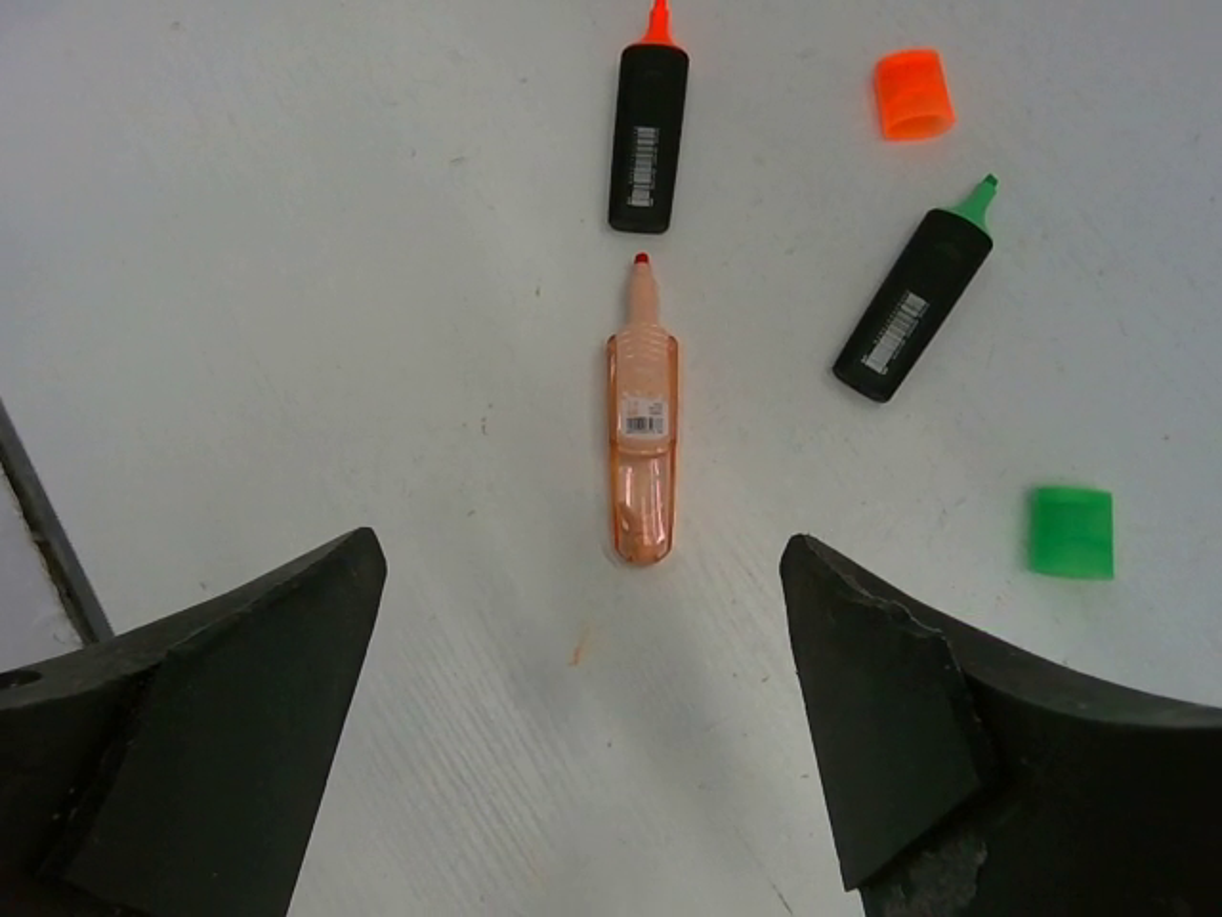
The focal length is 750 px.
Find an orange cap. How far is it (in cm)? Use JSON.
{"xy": [909, 81], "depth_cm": 29.0}
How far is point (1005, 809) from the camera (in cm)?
6.9
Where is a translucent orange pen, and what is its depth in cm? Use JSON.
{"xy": [642, 354], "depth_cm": 27.2}
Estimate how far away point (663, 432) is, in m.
0.266
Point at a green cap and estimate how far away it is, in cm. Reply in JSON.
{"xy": [1072, 516], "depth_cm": 25.7}
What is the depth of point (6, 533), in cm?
28.0
